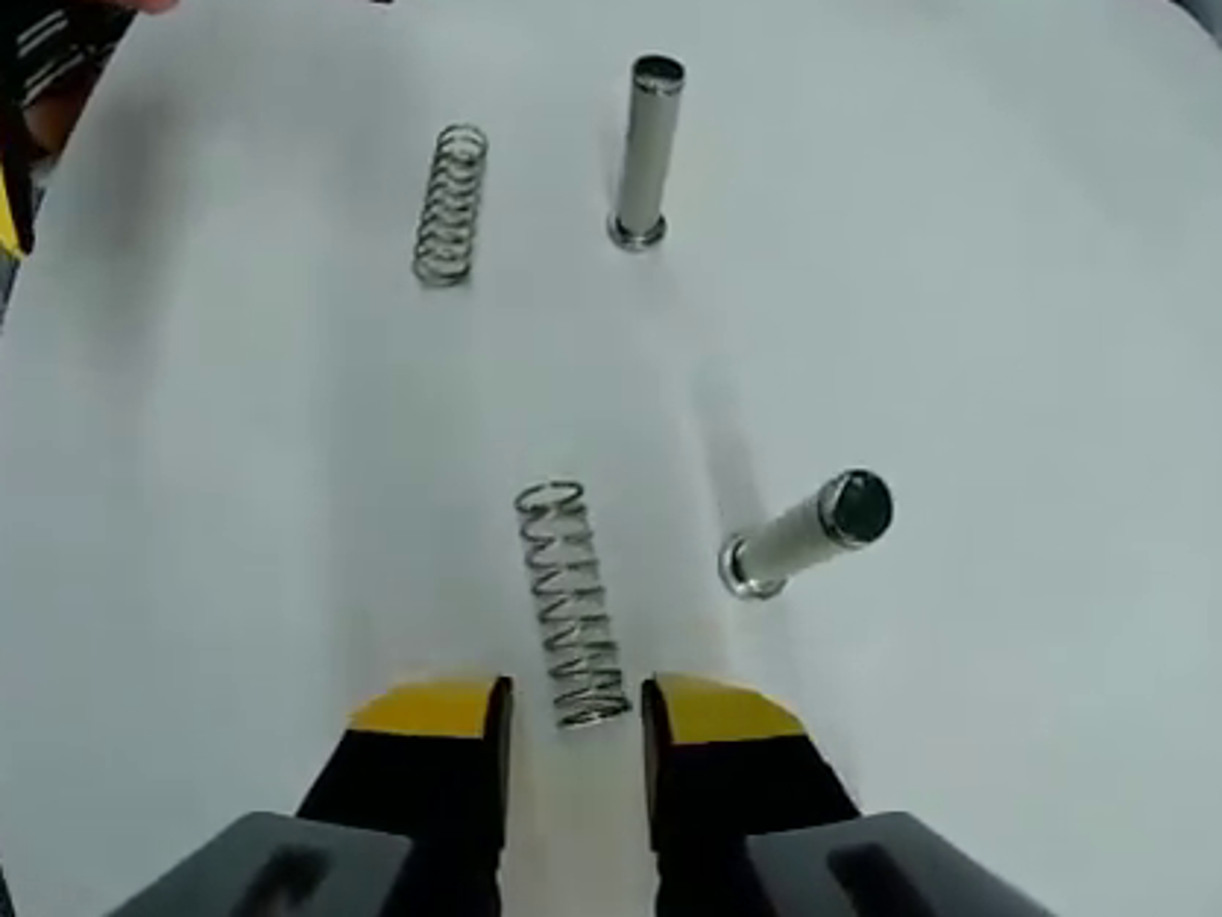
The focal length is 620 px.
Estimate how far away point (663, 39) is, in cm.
21.8
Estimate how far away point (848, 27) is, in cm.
23.1
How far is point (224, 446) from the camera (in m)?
0.148
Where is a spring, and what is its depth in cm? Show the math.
Pixel: (558, 531)
Edges: (537, 609), (606, 595)
Apparent size = √((606 − 537)² + (609 − 595)²) = 70 px
Physical size ≈ 1.5 cm
Distance = focal length × physical size / apparent size = 620 × 1.5 / 70 = 13.3 cm
